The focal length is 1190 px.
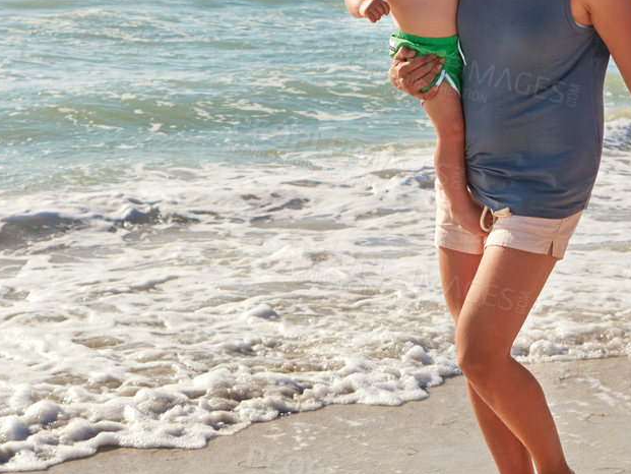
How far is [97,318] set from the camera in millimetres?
5784

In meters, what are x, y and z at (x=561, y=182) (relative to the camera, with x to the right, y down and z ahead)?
(0.63, -0.14, 3.02)

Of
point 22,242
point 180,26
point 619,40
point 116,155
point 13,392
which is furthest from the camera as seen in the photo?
point 180,26

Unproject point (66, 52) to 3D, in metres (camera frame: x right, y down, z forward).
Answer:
(-3.60, -2.68, 17.22)

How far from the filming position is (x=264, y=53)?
1723cm

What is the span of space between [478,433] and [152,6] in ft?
69.2

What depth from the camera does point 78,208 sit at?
27.2ft

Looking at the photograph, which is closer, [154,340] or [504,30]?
[504,30]

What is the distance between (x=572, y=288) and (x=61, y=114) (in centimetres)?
750

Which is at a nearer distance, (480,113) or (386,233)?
(480,113)

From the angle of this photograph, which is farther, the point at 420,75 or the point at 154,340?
the point at 154,340

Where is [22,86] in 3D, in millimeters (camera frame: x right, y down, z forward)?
(-3405, -1753, 13897)

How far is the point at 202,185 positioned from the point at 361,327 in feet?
12.8

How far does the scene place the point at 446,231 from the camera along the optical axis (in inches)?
129

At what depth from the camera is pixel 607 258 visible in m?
6.75

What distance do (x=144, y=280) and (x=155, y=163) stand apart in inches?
151

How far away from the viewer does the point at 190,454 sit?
4.18m

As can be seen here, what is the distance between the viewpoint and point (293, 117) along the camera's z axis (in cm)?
1248

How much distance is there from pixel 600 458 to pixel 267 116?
349 inches

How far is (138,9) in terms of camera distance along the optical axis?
23456 millimetres

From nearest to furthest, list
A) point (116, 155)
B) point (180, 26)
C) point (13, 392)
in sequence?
point (13, 392)
point (116, 155)
point (180, 26)

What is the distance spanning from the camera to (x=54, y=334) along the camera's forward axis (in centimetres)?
555

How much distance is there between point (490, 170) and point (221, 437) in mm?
1693
